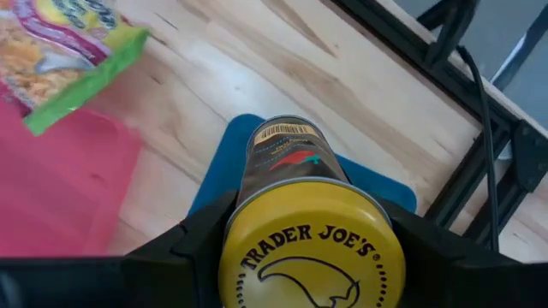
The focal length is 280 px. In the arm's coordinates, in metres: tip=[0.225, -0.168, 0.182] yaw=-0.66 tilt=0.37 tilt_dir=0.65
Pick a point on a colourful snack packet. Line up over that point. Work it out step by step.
Colourful snack packet: at (71, 43)
Spot straight below the gripper: (301, 203)
Gap right in the image ~ -0.159 m
Gap up in the image ~ 0.105 m
Image right, in the arm's axes = (cos(yaw), sin(yaw)) = (cos(-0.66), sin(-0.66)) = (0.790, -0.613)
Image up, in the arm's axes = (-sin(yaw), cos(yaw)) = (0.613, 0.790)
Move = gap right * image right + gap up * image up = -0.159 * (0.790, -0.613) + 0.105 * (0.613, 0.790) = (-0.061, 0.180) m
Goal = tip + move = (0.225, -0.168) + (-0.061, 0.180) = (0.164, 0.012) m
Length of the move = sqrt((-0.061)**2 + 0.180**2) = 0.190 m
Lined up already (within 0.02 m)? 0.190 >= 0.02, so no
